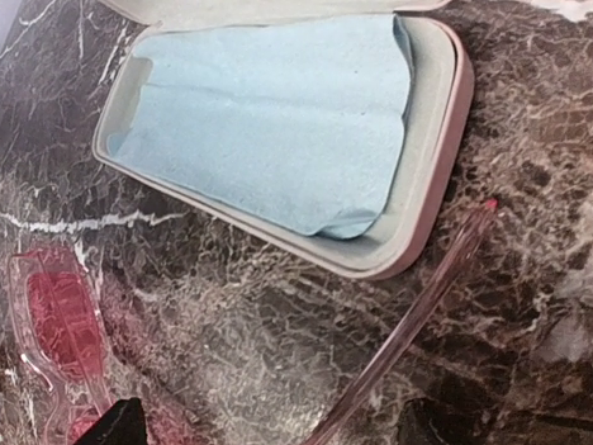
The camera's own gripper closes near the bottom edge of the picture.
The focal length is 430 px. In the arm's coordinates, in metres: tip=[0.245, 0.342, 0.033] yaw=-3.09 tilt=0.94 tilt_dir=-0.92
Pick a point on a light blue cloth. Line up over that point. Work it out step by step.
Light blue cloth: at (275, 121)
Where the gripper would land: (326, 408)
Error right in the image ≈ -0.012 m
Error up in the image ≈ 0.089 m
Image right, in the arm's axes = (cos(yaw), sin(yaw)) = (cos(-3.09), sin(-3.09)) = (-0.999, -0.052)
Image up, in the arm's axes = (-sin(yaw), cos(yaw)) = (0.052, -0.999)
Move = error right × image right + error up × image up = -0.012 × (-0.999, -0.052) + 0.089 × (0.052, -0.999) = (0.017, -0.088) m
Target = tip + move = (0.245, 0.342) + (0.017, -0.088) = (0.262, 0.254) m
Length of the move = √(0.017² + (-0.088)²) = 0.090 m
Already lined up (within 0.02 m)? 0.090 ≥ 0.02, so no
